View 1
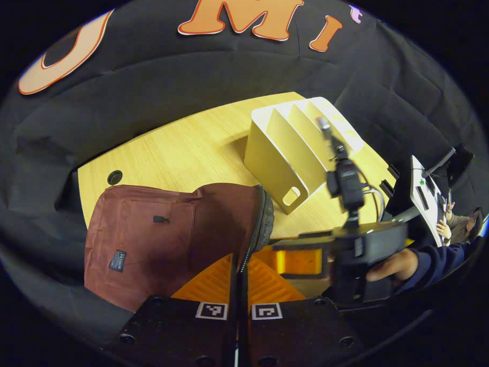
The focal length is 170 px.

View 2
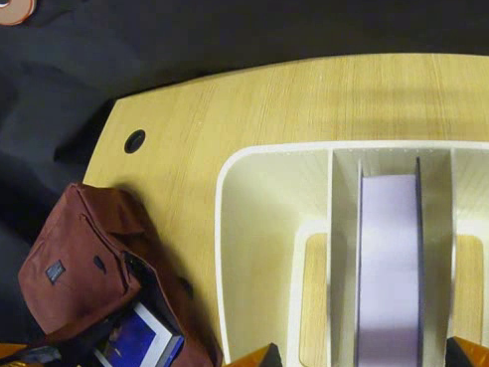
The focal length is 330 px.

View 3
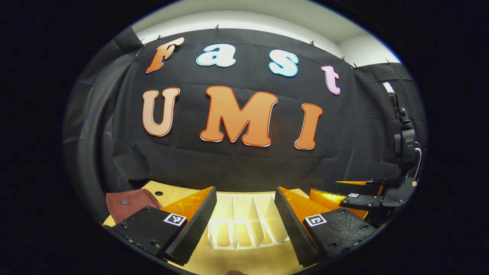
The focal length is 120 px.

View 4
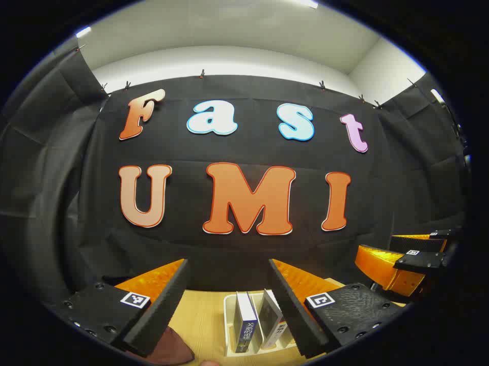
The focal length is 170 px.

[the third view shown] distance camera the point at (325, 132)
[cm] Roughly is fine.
66 cm.
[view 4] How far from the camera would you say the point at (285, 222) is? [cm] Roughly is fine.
66 cm.
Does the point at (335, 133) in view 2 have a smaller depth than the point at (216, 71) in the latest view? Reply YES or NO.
YES.
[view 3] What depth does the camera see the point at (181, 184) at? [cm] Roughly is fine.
68 cm.
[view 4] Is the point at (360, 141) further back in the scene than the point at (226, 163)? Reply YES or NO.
YES.
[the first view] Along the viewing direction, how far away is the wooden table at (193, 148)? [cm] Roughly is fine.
53 cm.
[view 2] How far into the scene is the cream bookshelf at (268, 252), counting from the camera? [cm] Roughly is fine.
30 cm.
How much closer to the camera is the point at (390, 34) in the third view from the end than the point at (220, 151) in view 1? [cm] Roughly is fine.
17 cm.
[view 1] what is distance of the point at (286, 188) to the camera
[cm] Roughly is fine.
39 cm.
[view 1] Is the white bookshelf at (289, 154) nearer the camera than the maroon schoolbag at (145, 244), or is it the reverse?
The maroon schoolbag.
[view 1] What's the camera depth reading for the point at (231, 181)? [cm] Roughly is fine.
49 cm.
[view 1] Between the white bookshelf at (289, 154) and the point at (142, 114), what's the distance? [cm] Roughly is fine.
47 cm.
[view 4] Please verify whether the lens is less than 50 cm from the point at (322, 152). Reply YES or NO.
NO.
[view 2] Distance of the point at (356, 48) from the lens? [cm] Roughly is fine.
43 cm.
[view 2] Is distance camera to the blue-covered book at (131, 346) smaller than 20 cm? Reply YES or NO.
NO.
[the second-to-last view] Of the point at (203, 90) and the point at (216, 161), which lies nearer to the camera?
The point at (203, 90).
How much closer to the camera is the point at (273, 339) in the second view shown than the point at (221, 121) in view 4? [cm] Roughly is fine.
39 cm.
